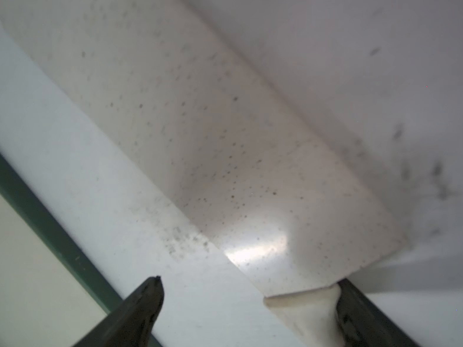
Query: Give me the in-plane correction for aiming the gripper at the handle. A rough figure will do.
Result: 3 cm to the right, then 0 cm down.
Query: Give me the in-plane correction for aiming the gripper at the blade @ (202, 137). A rough figure will do.
Result: 2 cm to the left, then 7 cm up.
Query: Say the depth of the handle. A rough figure will do.
Result: 9 cm.
